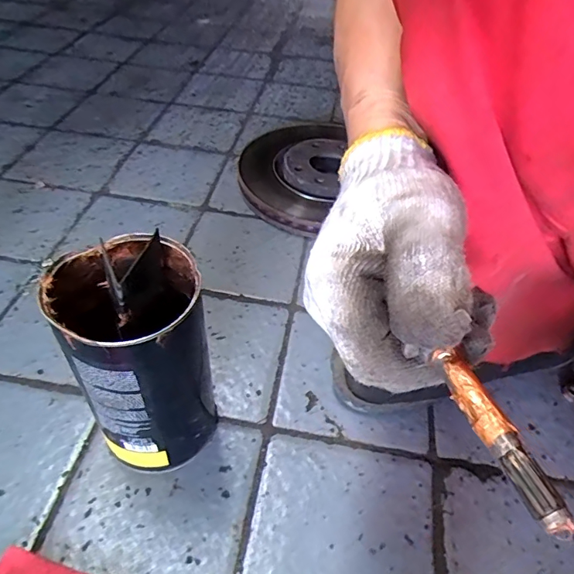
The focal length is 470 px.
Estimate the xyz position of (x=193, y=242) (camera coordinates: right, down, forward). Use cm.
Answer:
(-12.3, -5.9, 61.2)

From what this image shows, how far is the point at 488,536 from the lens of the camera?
37.8 centimetres

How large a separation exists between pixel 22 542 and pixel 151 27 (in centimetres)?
115.6

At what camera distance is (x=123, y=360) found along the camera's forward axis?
0.920ft

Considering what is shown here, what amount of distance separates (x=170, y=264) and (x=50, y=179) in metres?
0.445

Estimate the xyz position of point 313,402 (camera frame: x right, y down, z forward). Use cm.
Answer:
(2.6, 11.4, 45.7)

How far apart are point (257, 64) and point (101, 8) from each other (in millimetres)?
509

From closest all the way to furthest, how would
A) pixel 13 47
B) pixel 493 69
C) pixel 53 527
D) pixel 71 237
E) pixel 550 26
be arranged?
pixel 550 26, pixel 493 69, pixel 53 527, pixel 71 237, pixel 13 47

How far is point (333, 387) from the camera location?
46.8 cm

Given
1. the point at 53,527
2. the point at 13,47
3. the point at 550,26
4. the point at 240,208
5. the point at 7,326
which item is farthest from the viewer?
the point at 13,47

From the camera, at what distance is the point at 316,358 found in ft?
1.623

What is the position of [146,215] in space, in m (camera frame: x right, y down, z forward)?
(-0.196, -0.100, 0.650)

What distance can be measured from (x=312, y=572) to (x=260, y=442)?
0.368 feet

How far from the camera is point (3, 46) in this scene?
1.010m

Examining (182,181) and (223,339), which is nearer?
(223,339)

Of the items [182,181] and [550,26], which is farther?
[182,181]

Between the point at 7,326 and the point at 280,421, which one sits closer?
the point at 280,421

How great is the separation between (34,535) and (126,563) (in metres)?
0.077

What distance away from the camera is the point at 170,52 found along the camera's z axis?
1069mm

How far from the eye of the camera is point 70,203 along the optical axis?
0.652 m

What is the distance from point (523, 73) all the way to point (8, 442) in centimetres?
46.2

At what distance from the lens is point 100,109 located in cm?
85.0

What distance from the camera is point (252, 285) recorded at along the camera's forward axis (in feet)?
1.854
